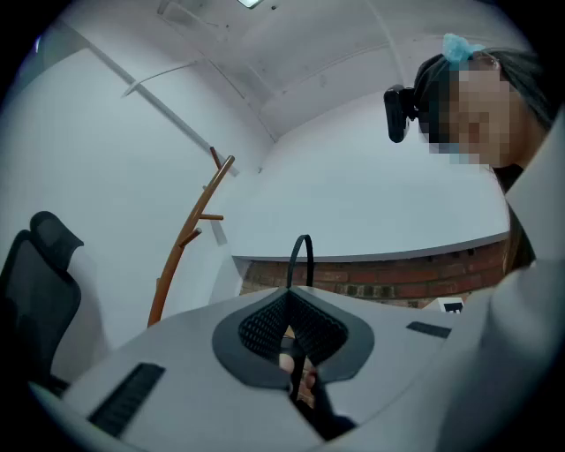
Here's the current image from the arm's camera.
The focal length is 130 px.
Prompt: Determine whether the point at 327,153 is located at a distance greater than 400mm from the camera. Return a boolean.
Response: true

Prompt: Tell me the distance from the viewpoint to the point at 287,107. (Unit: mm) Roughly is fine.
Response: 1362mm

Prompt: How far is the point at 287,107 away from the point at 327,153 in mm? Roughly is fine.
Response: 1131mm

